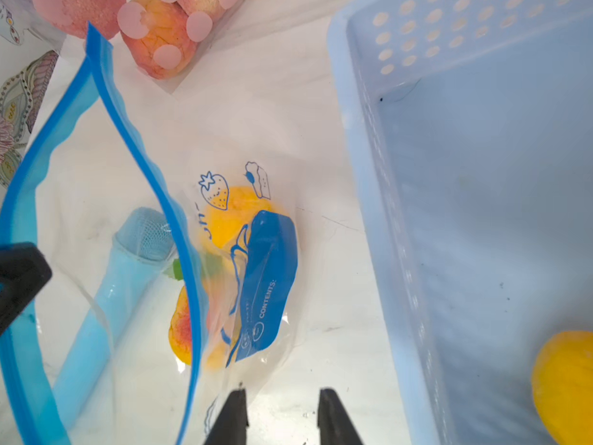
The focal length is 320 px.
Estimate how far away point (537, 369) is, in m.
0.168
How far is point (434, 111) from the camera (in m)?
0.226
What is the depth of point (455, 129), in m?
0.219
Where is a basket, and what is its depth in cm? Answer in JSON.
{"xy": [546, 79], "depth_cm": 20.1}
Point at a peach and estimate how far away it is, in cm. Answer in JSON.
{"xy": [154, 33], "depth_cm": 27.3}
